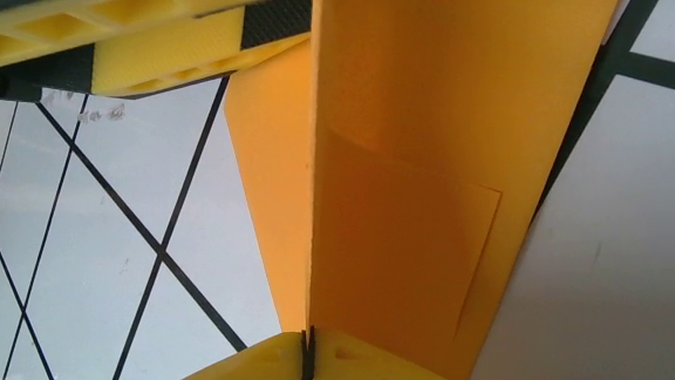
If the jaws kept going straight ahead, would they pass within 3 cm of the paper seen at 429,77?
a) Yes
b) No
b)
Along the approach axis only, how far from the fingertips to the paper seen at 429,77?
2.9 cm
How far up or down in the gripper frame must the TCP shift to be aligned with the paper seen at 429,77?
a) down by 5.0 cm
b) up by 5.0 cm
b)
